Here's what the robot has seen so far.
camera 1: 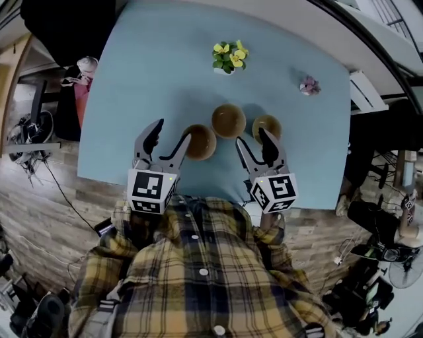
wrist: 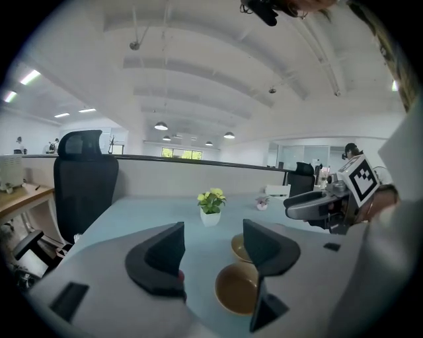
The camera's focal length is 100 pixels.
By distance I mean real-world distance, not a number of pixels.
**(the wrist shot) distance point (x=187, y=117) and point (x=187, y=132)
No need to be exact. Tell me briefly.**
Around 4 feet.

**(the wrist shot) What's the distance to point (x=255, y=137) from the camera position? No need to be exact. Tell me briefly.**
Around 14 feet.

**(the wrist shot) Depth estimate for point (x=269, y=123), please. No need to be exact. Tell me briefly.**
I'd estimate 12 feet.

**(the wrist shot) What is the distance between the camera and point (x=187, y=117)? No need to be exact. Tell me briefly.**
15 feet from the camera.

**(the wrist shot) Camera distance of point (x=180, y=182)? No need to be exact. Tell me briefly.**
I'd estimate 2 feet.

